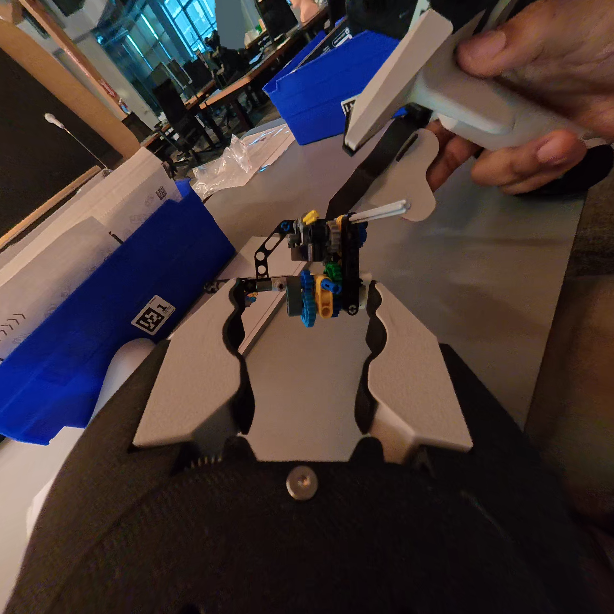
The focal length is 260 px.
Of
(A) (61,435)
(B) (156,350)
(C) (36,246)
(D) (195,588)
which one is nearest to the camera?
(D) (195,588)

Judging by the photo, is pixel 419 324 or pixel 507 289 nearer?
pixel 419 324

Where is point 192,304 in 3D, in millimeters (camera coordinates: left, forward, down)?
(145, 328, -3)

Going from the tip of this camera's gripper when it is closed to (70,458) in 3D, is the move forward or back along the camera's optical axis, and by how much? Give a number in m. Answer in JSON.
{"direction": "back", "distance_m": 0.095}

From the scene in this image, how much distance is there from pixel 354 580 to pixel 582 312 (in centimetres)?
22.8

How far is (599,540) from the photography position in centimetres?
13.8

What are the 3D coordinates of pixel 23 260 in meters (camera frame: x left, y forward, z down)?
(0.247, 0.225, -0.040)

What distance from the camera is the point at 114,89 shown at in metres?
4.966

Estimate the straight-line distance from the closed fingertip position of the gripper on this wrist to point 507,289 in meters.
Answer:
0.126

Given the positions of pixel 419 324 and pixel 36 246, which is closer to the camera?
pixel 419 324

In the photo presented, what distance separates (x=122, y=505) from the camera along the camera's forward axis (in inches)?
1.97

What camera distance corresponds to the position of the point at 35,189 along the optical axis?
0.340m

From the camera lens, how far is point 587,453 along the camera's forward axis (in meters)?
0.146

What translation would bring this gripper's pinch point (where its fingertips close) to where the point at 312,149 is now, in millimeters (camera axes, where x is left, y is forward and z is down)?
(-9, 297, -261)

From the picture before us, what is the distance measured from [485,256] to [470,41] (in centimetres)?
11.9

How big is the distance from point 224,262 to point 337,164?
213 mm

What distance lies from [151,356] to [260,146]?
0.652 meters

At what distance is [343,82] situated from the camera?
0.355 meters

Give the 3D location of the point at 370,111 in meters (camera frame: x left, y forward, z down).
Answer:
(-0.025, 0.102, -0.077)

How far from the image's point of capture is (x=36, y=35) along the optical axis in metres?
4.466

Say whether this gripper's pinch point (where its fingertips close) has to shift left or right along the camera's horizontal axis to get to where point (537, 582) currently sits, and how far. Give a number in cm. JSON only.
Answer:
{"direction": "right", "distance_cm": 3.5}

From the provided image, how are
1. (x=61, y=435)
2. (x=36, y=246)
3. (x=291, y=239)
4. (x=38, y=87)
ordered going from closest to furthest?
(x=291, y=239), (x=36, y=246), (x=61, y=435), (x=38, y=87)

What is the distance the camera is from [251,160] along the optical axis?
1.851ft

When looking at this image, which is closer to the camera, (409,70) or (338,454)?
(409,70)

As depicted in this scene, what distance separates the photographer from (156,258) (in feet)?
0.920

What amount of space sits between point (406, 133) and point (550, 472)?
226 mm

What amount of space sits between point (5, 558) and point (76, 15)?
26.225 feet
